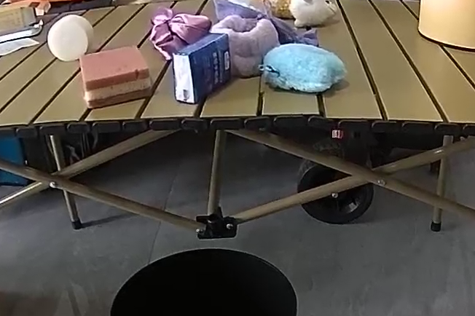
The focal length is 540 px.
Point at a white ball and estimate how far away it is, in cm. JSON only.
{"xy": [68, 38], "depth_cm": 68.8}
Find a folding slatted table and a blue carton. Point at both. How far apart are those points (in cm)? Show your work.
Folding slatted table: at (464, 88), depth ≈ 56.4 cm
Blue carton: at (199, 68), depth ≈ 53.3 cm
Gap across the image ≈ 29.3 cm
Depth gap = 56.4 - 53.3 = 3.1 cm
Total distance = √(gap across the image² + depth gap²) = √(29.3² + 3.1²) = 29.5 cm
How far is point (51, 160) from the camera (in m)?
1.305
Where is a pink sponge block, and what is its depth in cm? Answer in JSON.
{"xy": [115, 74], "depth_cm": 54.9}
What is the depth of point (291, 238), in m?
1.174
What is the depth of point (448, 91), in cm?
55.6
